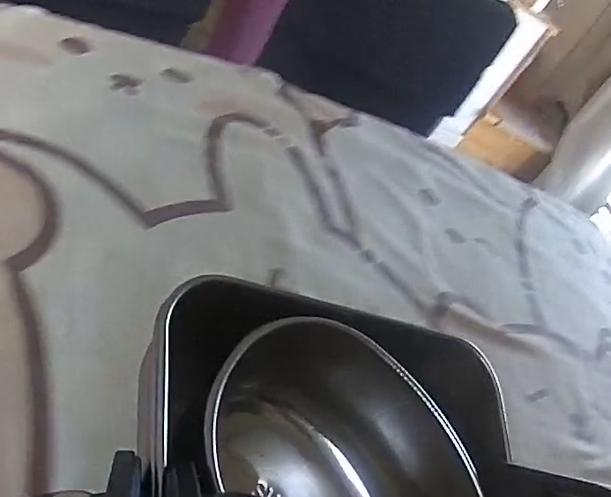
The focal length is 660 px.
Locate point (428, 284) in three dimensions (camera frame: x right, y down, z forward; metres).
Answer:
(0.103, 0.028, 0.540)

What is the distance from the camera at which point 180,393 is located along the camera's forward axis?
166mm

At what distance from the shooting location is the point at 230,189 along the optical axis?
1.567 feet

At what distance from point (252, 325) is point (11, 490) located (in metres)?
0.151

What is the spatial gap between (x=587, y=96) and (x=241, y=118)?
2.931 meters

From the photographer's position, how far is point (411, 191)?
628 millimetres

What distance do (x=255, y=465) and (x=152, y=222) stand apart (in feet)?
0.838

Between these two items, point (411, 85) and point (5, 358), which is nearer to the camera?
point (5, 358)

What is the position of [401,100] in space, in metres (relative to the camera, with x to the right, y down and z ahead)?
(0.190, -0.281, 1.226)

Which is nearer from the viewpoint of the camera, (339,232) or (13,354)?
(13,354)

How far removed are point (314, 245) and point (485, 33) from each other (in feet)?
2.700

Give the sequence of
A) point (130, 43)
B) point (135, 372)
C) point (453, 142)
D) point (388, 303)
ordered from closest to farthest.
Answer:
point (135, 372) < point (388, 303) < point (130, 43) < point (453, 142)

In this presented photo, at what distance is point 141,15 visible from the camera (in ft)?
3.045

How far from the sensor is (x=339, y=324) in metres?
0.200

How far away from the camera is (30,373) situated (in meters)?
0.295

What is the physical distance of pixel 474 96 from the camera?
2.651 m

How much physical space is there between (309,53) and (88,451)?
3.184 feet

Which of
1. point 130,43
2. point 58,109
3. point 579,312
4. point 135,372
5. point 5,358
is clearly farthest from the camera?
point 579,312

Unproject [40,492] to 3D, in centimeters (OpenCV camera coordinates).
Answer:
(-11.5, 10.8, 25.9)

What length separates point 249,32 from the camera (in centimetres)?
187.3

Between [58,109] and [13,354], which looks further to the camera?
[58,109]

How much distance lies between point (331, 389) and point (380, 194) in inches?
15.91

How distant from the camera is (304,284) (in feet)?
1.481
